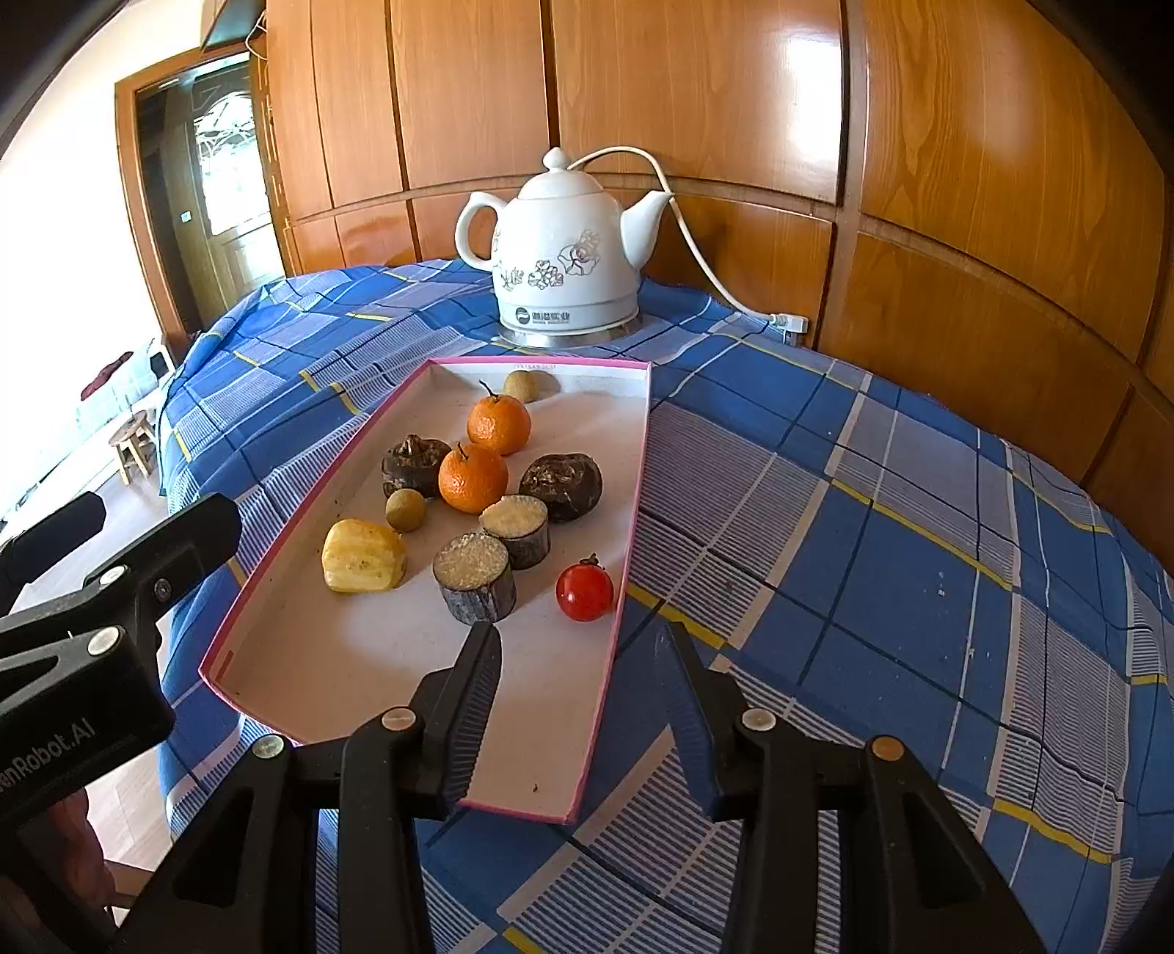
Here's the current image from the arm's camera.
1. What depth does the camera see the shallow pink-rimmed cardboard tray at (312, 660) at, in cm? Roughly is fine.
The camera is 19 cm from the shallow pink-rimmed cardboard tray at (312, 660).
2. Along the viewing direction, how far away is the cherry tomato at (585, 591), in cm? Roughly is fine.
Depth: 19 cm.
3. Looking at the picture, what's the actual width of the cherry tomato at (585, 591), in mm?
Around 26 mm across.
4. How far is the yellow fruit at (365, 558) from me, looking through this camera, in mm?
The depth is 211 mm.
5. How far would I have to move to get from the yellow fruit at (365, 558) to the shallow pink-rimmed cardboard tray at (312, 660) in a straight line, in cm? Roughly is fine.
It's about 6 cm.
